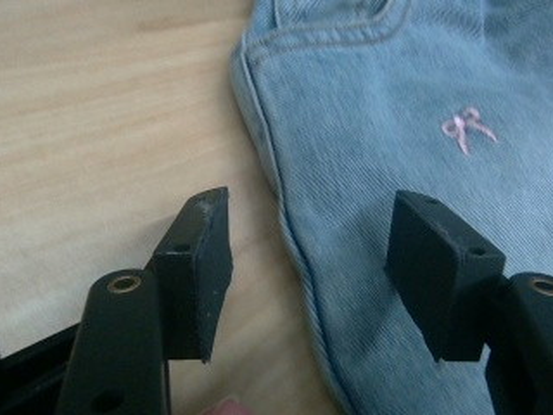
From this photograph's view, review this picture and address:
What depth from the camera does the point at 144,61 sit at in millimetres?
145

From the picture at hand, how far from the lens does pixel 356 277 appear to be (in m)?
0.096

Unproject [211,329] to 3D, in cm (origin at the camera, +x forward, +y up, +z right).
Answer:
(7.9, -2.6, -1.4)

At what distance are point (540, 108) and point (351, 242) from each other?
0.329ft

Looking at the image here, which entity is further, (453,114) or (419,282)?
(453,114)

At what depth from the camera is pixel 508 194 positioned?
110 millimetres

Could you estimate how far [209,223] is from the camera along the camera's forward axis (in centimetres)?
8.1

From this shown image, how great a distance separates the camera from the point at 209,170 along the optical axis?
12.7 centimetres

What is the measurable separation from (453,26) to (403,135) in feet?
0.269

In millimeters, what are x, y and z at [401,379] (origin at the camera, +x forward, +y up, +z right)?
(87, -40, 29)

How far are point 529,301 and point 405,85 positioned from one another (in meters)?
0.095

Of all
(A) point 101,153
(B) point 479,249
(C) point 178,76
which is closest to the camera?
(B) point 479,249

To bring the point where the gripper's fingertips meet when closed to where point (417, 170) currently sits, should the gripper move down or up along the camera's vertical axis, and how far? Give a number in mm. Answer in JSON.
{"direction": "up", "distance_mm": 19}

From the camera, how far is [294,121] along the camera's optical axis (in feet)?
0.417

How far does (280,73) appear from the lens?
0.134 m

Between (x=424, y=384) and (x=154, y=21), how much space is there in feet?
0.533

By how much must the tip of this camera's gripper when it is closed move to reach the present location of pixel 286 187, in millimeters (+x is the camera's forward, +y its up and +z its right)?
(5, 14, -7)

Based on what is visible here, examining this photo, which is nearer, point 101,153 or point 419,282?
point 419,282

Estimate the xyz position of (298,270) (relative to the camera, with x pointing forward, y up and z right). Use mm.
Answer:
(113, -19, 6)

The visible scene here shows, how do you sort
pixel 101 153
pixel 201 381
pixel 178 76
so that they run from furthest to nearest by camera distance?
pixel 178 76 → pixel 101 153 → pixel 201 381

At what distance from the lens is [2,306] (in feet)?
0.314

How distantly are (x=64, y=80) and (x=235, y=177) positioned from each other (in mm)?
72

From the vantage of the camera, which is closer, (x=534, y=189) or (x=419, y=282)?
(x=419, y=282)

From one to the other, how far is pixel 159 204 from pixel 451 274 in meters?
0.085

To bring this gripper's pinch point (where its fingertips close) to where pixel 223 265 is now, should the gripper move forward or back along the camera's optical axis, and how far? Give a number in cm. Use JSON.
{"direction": "back", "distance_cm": 2.5}

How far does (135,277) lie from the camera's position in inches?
2.72

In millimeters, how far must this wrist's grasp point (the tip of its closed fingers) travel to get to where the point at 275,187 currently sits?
19
